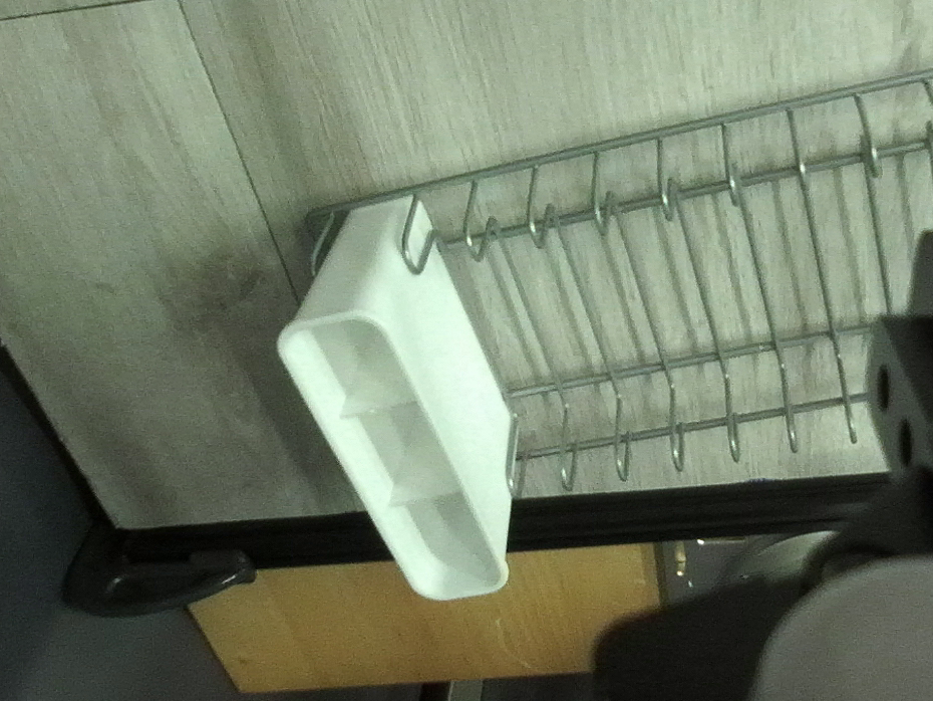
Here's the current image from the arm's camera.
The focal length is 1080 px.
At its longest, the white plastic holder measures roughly 17 centimeters.
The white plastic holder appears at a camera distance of 40 centimeters.
